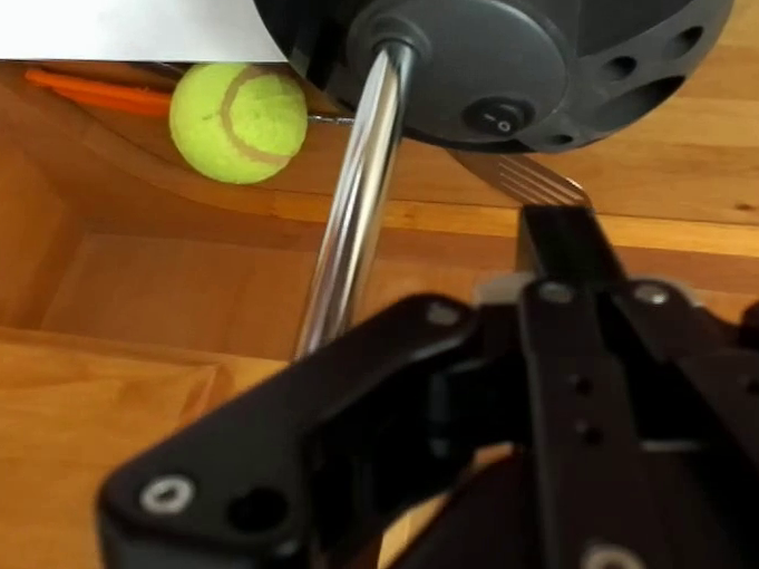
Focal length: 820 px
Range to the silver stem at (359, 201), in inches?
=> 8.1 in
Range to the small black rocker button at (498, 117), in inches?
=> 10.1 in
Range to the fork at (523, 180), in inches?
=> 16.0 in
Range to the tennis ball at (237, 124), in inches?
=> 14.1 in
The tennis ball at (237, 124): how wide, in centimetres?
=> 6.3 cm
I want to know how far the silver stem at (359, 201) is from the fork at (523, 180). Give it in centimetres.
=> 21.3 cm
